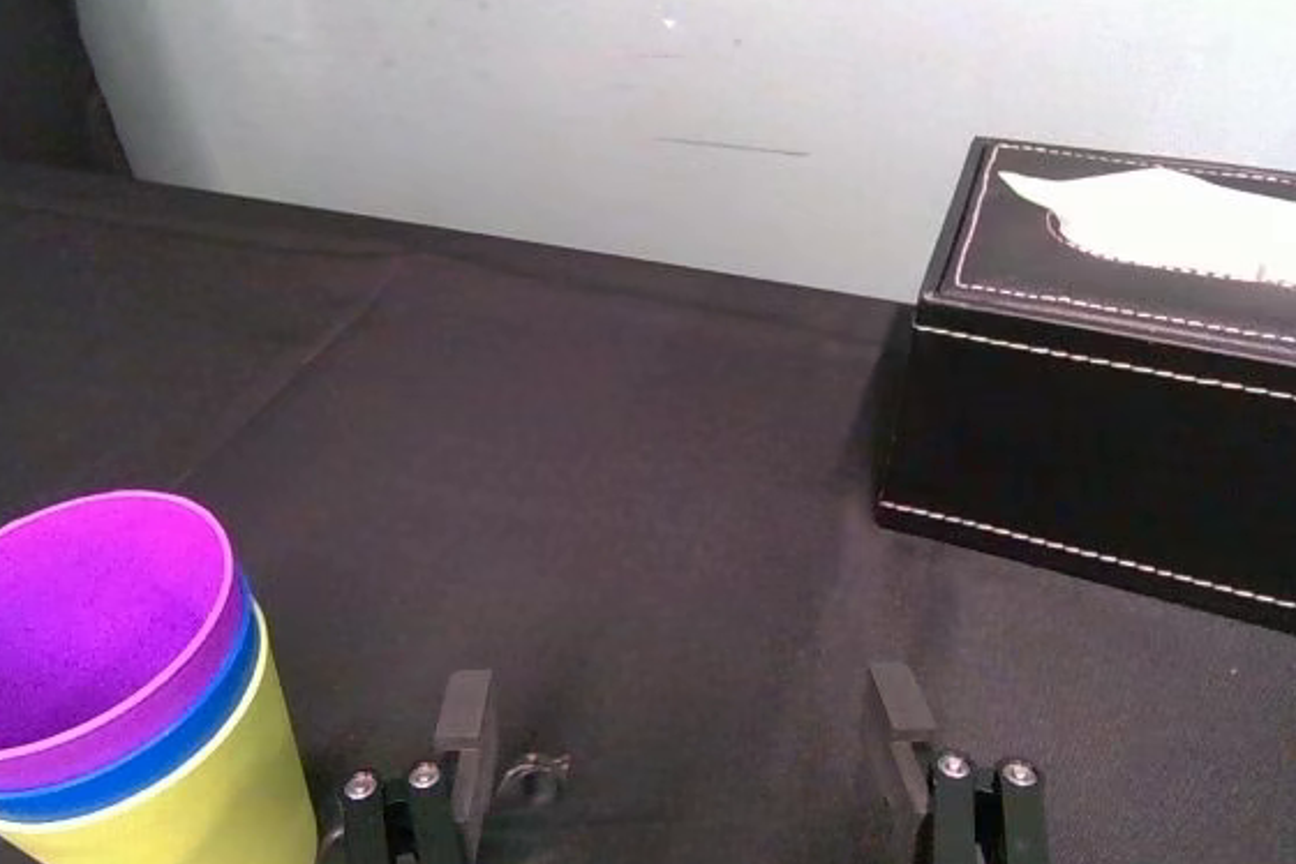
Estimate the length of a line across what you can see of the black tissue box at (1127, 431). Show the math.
Physical size ≈ 14.2 cm
Edges: (1108, 582), (1162, 159)
Size in the image = √((1162 - 1108)² + (582 - 159)²) = 426 px
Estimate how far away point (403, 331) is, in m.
0.434
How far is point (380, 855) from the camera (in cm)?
14.3
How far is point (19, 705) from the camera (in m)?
0.192
